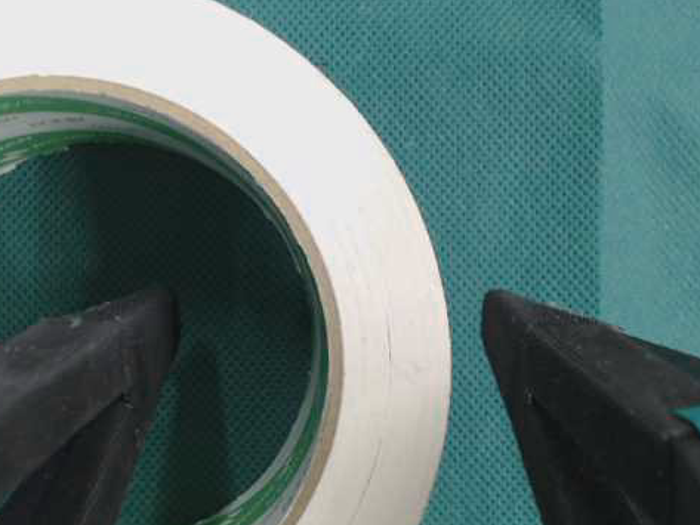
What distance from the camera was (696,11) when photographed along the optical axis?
7.20 inches

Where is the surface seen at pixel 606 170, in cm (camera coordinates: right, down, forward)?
(4.8, -1.7, 17.9)

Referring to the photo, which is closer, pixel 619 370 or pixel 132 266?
pixel 619 370

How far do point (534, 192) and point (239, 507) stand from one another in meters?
0.079

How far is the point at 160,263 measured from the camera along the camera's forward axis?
16.7 centimetres

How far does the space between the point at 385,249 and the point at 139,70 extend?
41mm

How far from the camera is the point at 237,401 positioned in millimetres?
167

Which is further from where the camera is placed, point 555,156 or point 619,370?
point 555,156

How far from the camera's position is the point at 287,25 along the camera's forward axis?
0.565 feet

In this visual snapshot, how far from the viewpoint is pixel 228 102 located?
12.8 cm

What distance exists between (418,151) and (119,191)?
55 mm

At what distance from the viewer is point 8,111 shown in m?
0.132

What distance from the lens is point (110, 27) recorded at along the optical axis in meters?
0.127

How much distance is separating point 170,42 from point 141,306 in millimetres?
40

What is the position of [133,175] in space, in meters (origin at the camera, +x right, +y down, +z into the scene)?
(-0.039, -0.016, 0.167)

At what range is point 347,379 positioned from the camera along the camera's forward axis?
0.128 metres

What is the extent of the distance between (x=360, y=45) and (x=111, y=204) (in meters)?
0.054

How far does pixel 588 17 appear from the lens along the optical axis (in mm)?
180

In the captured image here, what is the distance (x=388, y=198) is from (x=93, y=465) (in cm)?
5.5

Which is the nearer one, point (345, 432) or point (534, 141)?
point (345, 432)

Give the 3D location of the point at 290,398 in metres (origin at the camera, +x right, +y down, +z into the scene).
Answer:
(-0.011, 0.024, 0.169)
